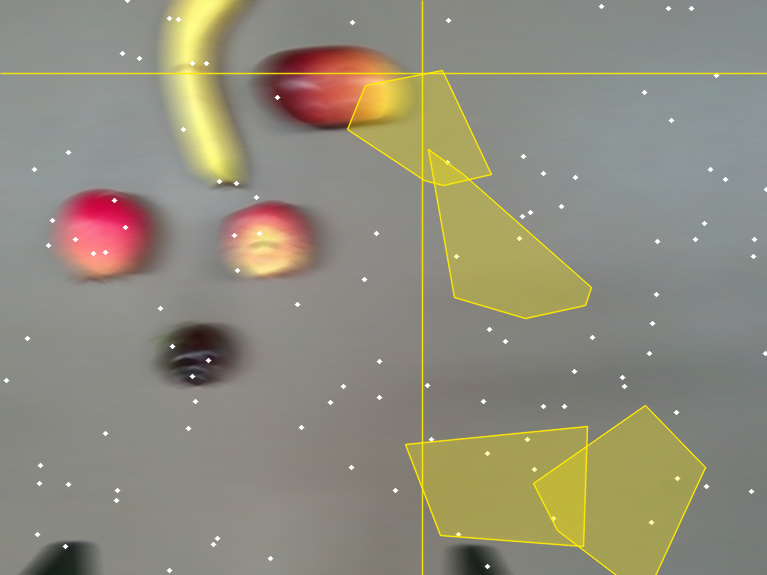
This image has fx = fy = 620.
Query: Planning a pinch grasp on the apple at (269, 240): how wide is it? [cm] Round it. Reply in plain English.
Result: The apple at (269, 240) measures 7 centimeters across.
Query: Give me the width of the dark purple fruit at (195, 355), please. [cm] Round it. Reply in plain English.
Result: The dark purple fruit at (195, 355) has a width of 6 centimeters.
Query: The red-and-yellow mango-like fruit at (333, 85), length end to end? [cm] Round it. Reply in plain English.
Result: The true length of the red-and-yellow mango-like fruit at (333, 85), not its pixel size, is 12 centimeters.
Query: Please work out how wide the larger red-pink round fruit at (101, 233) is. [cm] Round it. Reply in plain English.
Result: A grasp on the larger red-pink round fruit at (101, 233) requires a jaw opening of about 7 centimeters.
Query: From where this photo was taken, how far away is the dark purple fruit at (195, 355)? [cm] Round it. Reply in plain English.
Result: The z-distance from the camera to the dark purple fruit at (195, 355) is 59 centimeters.
